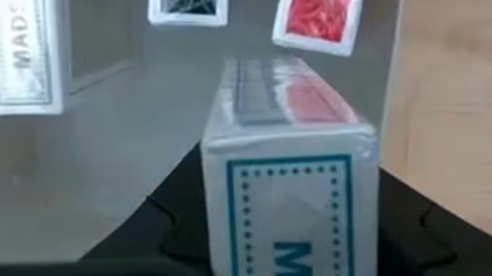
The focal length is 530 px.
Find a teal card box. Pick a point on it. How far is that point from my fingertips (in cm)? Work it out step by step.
Where the fingertips would meet: pixel (274, 157), depth ≈ 10.9 cm
Teal card box: pixel (282, 220), depth ≈ 5.9 cm
Ahead = object depth - fingertip depth = 5.9 - 10.9 = -5.0 cm
Right of the fingertips ≈ -0.4 cm
Down from the fingertips ≈ -0.1 cm
Total distance = sqrt(ahead^2 + right^2 + down^2) = sqrt((-5.0)^2 + (-0.4)^2 + (-0.1)^2) = 5.0 cm
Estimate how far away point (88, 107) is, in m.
0.221
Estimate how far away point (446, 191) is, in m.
0.217
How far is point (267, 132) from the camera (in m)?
0.060
